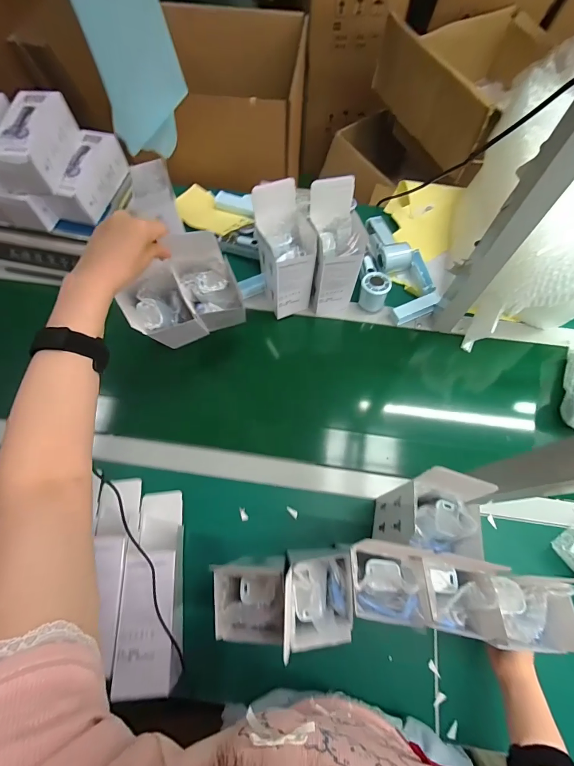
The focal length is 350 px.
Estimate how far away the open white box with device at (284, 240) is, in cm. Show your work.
Endpoints: (278, 180), (297, 313)
Physical size ≈ 24.3 cm
Apparent size = sqrt((297 - 278)^2 + (313 - 180)^2) = 134 px
Depth = focal length * physical size / apparent size = 350 * 24.3 / 134 = 63.5 cm
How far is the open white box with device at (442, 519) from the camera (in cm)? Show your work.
Endpoints: (375, 505), (481, 525)
Physical size ≈ 14.3 cm
Apparent size = sqrt((481 - 375)^2 + (525 - 505)^2) = 108 px
Depth = focal length * physical size / apparent size = 350 * 14.3 / 108 = 46.3 cm
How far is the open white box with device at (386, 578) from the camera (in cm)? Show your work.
Endpoints: (390, 542), (390, 624)
Physical size ≈ 9.4 cm
Apparent size = 624 - 542 = 82 px
Depth = focal length * physical size / apparent size = 350 * 9.4 / 82 = 40.1 cm
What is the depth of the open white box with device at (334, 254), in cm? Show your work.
Endpoints: (337, 177), (340, 313)
Physical size ≈ 24.8 cm
Apparent size = sqrt((340 - 337)^2 + (313 - 177)^2) = 136 px
Depth = focal length * physical size / apparent size = 350 * 24.8 / 136 = 63.8 cm
